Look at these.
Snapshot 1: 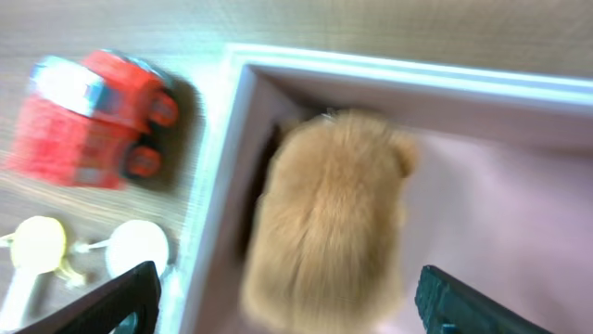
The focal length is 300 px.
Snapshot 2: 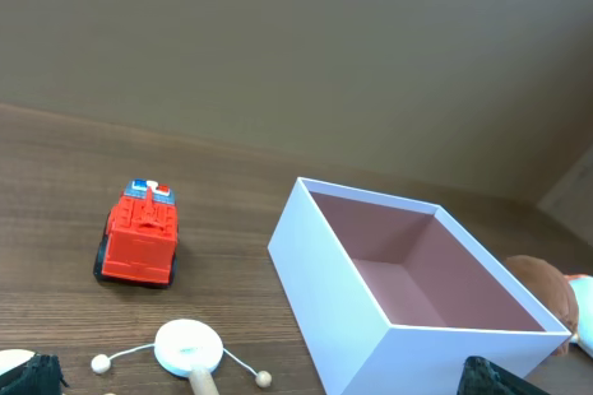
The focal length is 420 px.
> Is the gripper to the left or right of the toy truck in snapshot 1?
right
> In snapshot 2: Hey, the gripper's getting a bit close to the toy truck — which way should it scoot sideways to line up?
left
